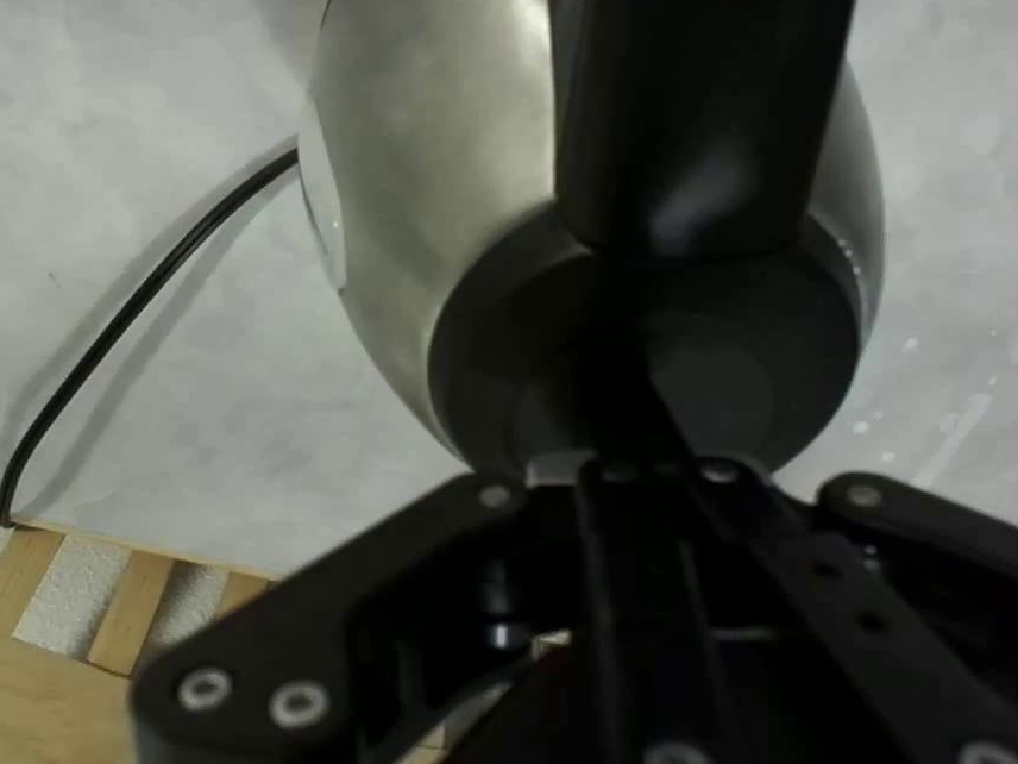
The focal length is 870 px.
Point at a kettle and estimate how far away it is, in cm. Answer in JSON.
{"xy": [592, 185], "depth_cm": 14.2}
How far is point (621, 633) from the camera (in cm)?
8.7
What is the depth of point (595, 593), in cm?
9.4
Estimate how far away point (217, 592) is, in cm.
53.9
